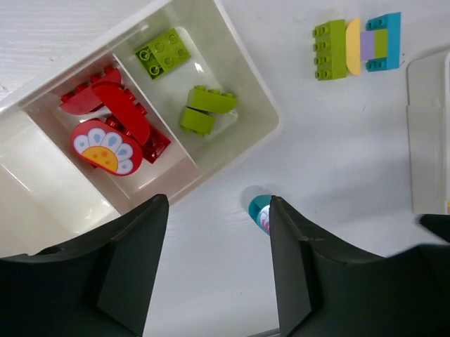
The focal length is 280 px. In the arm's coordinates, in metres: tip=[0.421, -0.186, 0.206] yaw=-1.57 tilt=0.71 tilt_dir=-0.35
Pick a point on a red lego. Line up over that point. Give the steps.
Red lego: pixel (80, 102)
Where the gripper would land: (175, 151)
Gap right in the picture ~ -0.089 m
Gap up in the picture ~ 0.055 m
Picture right, in the arm's axes = (cos(yaw), sin(yaw)) = (cos(-1.57), sin(-1.57)) = (0.001, -1.000)
Picture up, in the arm's axes = (-sin(yaw), cos(yaw)) = (1.000, 0.001)
Move = gap right * picture right + gap up * picture up = -0.089 * (0.001, -1.000) + 0.055 * (1.000, 0.001) = (0.055, 0.089) m
New position = tip + move = (0.421, -0.186) + (0.055, 0.089) = (0.476, -0.097) m
Length of the move = sqrt(0.055**2 + 0.089**2) = 0.105 m
Lined up before the move (within 0.02 m)? 0.105 >= 0.02, so no
